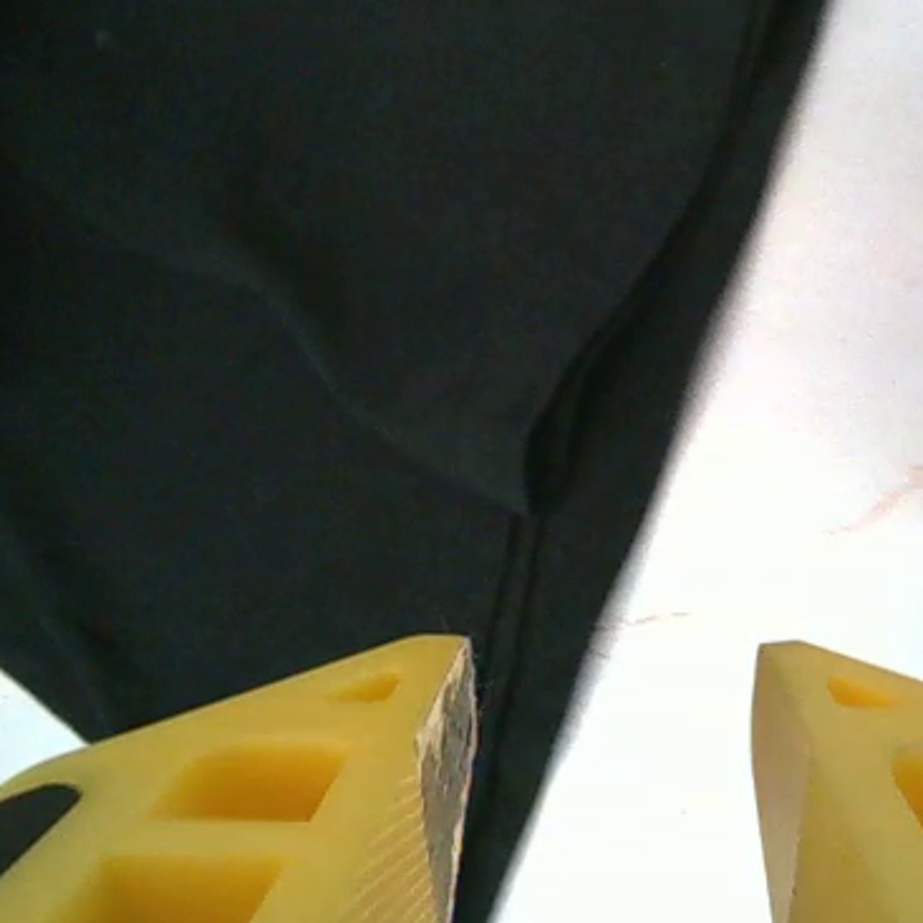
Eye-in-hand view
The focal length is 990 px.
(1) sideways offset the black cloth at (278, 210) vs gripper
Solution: left: 8.6 centimeters
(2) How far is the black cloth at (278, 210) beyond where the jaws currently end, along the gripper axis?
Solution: 17.3 centimeters
